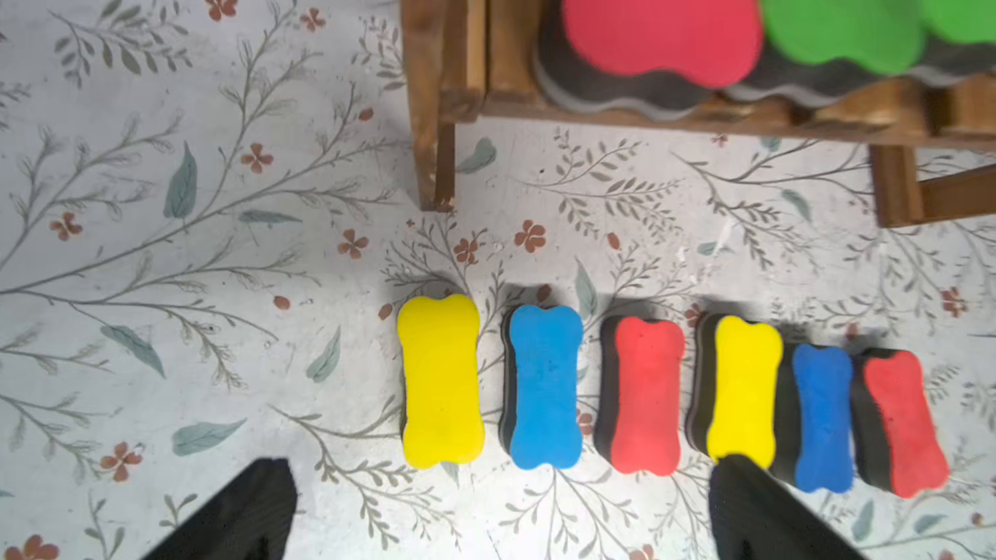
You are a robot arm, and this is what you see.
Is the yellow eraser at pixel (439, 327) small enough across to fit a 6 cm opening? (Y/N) Y
